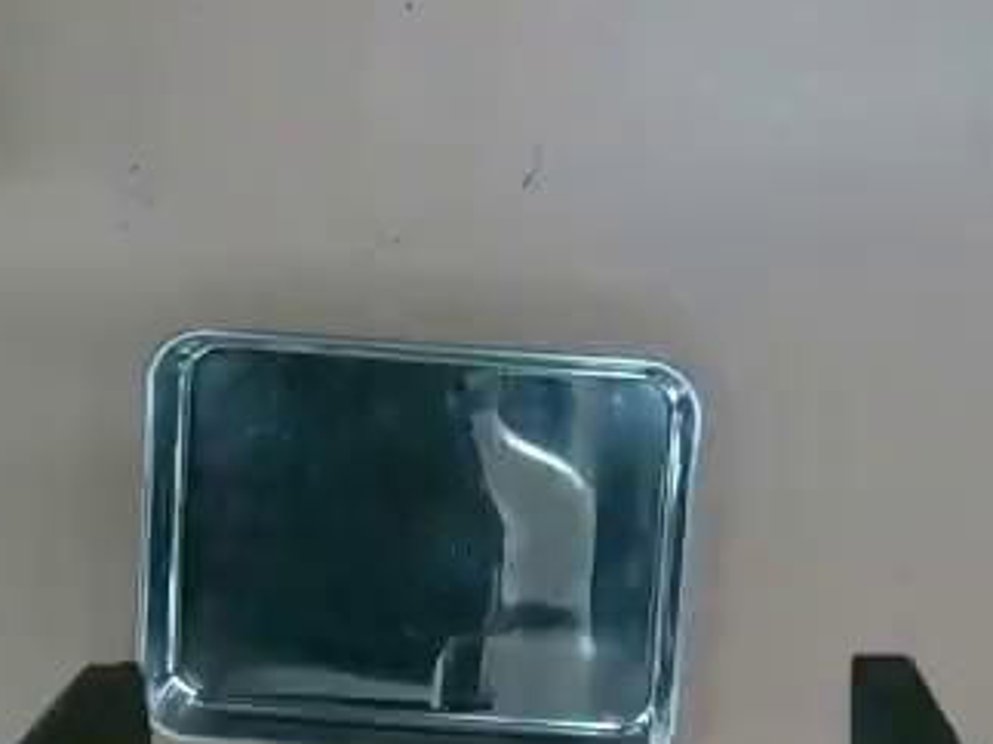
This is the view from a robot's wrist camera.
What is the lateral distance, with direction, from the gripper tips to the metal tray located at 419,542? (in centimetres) For the metal tray located at 419,542: 6.9 cm left.
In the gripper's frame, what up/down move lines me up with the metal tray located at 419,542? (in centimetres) In the gripper's own frame, the vertical correction needed to align with the metal tray located at 419,542 is 13.7 cm down.
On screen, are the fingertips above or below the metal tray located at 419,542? The fingertips appear below the metal tray located at 419,542 in the shot.
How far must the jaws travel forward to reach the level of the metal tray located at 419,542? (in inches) Looks like 16.2 in.
